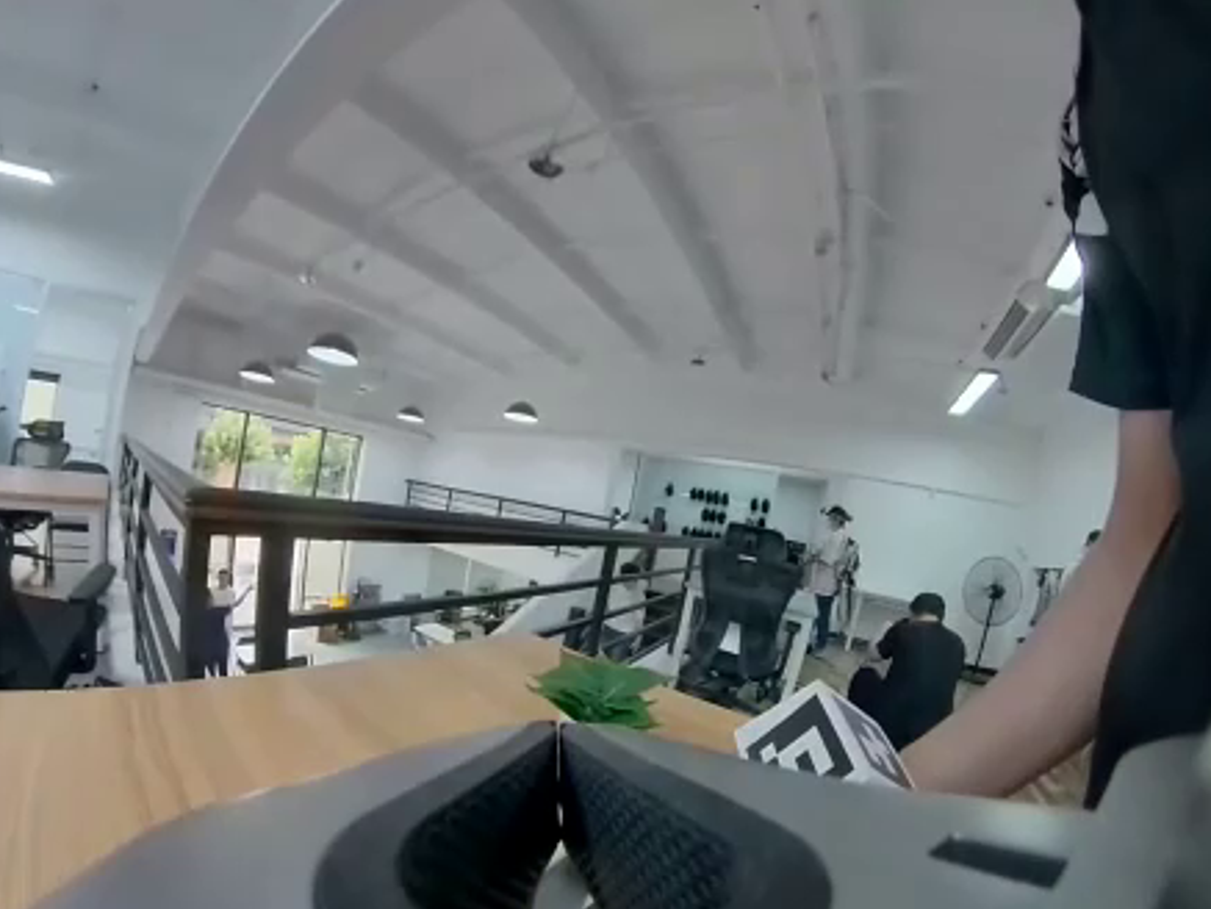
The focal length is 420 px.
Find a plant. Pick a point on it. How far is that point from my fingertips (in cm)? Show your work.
Where the fingertips would meet: pixel (588, 712), depth ≈ 11.0 cm
Plant: pixel (594, 691), depth ≈ 49.9 cm
Forward = object depth − fingertip depth = 49.9 − 11.0 = 38.9 cm
Right of the fingertips ≈ 3.5 cm
Down from the fingertips ≈ 16.0 cm
Distance = √(forward² + right² + down²) = √(38.9² + 3.5² + 16.0²) = 42.2 cm
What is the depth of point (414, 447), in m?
7.081
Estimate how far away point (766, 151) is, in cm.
213.9
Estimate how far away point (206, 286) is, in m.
4.621
